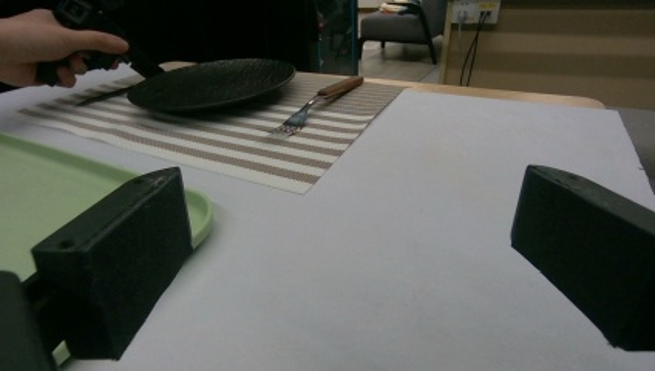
- depth from camera for the plate at (210, 81)
- 469 mm
- Is the surface at (504, 76) at less than 850 mm from the camera? Answer yes or no.
- No
- Next, the distance between the plate at (210, 81) and the surface at (507, 34).
- 1289 mm
- I'm trying to tell which is farther from the camera, the surface at (522, 50) or the surface at (505, 266).
- The surface at (522, 50)
- From the camera's point of view, how much farther is the surface at (507, 34) than the surface at (176, 320)?
- 1146 mm
- Could you estimate how far the surface at (212, 289) is from the camera?
- 177 mm
- how far away is the surface at (510, 282) from the camera in this shot
- 167 mm
